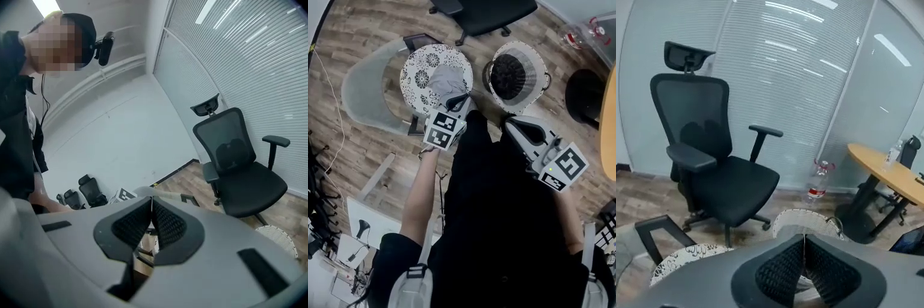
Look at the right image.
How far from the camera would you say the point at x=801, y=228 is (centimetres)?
71.1 cm.
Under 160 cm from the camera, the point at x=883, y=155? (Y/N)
Y.
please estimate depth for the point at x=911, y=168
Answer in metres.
1.236 m.
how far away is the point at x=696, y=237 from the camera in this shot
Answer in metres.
0.789 m.
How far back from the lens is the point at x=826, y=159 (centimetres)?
128.8 cm.
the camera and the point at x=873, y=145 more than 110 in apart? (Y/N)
N.
